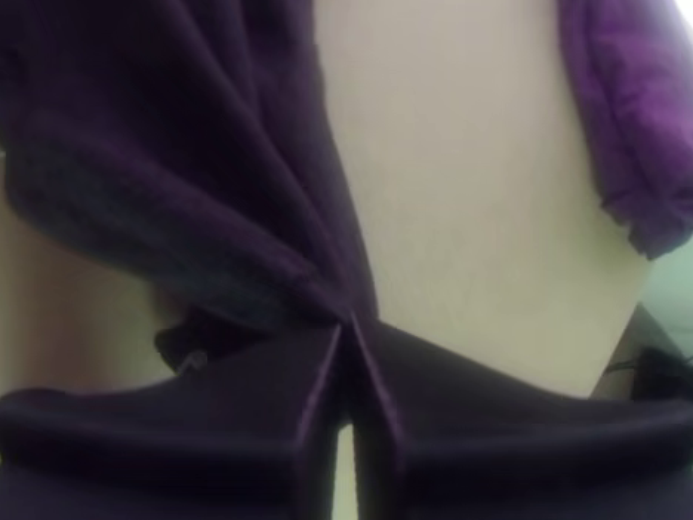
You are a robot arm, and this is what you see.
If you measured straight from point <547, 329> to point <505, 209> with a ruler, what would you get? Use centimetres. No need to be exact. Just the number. 10
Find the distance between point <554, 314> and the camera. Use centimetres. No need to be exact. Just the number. 36
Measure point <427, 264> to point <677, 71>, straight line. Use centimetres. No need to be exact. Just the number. 28
